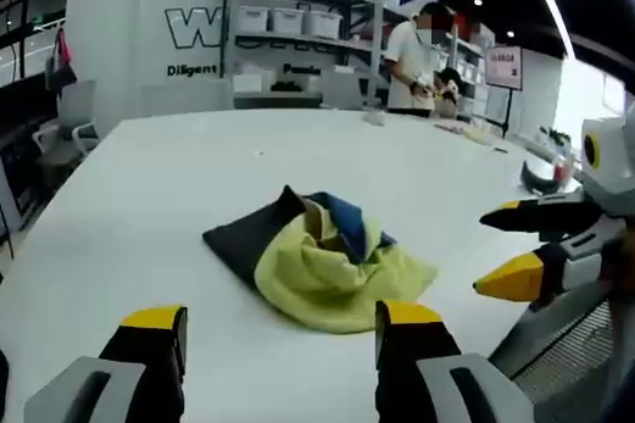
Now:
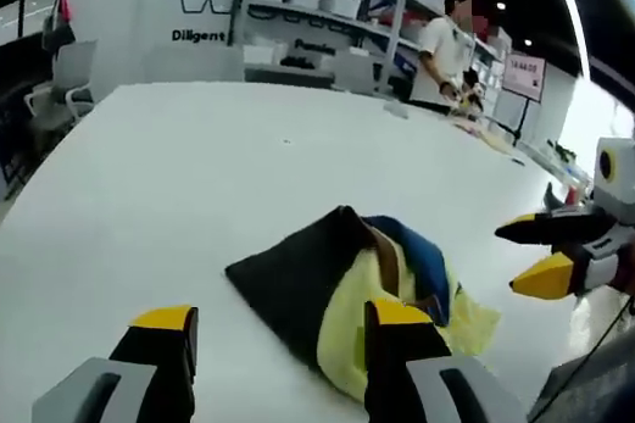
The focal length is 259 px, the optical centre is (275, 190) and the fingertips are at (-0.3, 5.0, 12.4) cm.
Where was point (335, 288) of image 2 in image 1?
[276, 240]
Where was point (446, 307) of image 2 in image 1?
[361, 249]
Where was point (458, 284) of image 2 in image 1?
[386, 239]
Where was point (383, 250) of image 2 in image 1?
[309, 211]
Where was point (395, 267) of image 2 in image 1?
[319, 222]
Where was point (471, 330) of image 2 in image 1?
[402, 278]
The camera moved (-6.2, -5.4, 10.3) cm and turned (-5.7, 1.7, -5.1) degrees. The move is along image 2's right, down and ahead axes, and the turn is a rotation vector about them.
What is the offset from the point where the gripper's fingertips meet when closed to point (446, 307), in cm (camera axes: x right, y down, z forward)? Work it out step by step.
Same point in image 1: (361, 249)
Lens distortion: too large to triangulate
Depth ~ 16.5 cm
Right of the camera ~ 14.4 cm
Down from the camera ~ 9.9 cm
From the fingertips = (right, down, depth) - fingertips = (14.4, 9.9, 16.5) - (-0.3, 5.0, 12.4) = (14.7, 4.9, 4.1) cm
Between the fingers? no
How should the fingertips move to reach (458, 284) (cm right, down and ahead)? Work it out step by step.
Same point in image 1: (386, 239)
Lens distortion: too large to triangulate
Depth ~ 21.8 cm
Right of the camera ~ 20.3 cm
Down from the camera ~ 10.4 cm
From the fingertips = (right, down, depth) - fingertips = (20.3, 10.4, 21.8) - (-0.3, 5.0, 12.4) = (20.6, 5.4, 9.4) cm
Between the fingers? no
